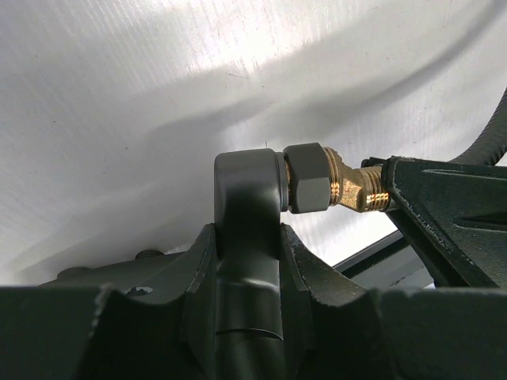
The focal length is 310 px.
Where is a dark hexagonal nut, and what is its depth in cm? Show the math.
Pixel: (306, 160)
Opposite edges: (305, 144), (311, 211)
Span in the image = √((311 - 305)² + (211 - 144)²) = 67 px
Actual span ≈ 2.8 cm
Depth = focal length × actual span / span in the image = 310 × 2.8 / 67 = 13.0 cm
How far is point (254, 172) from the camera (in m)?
0.122
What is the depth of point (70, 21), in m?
0.110
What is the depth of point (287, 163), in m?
0.125
